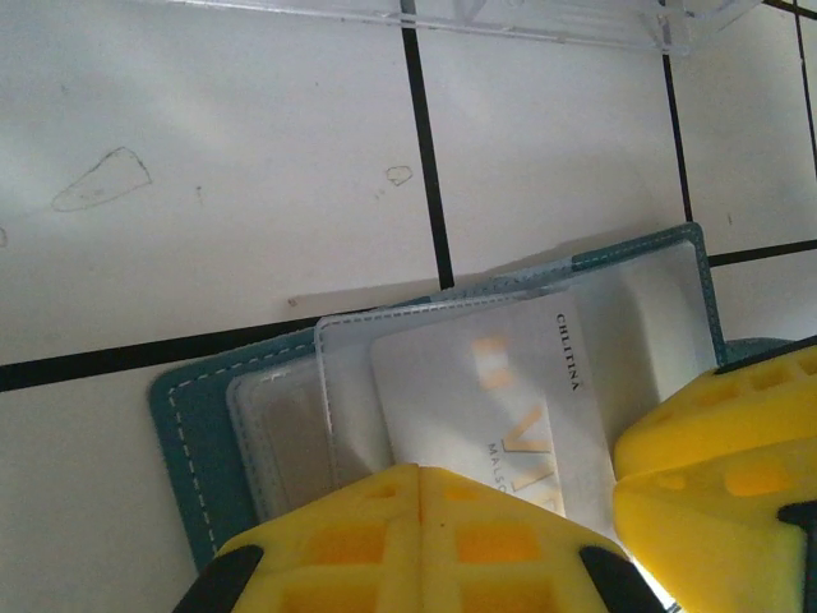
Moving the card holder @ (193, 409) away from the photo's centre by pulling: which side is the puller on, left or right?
left
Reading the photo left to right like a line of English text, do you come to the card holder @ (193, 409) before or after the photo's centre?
before
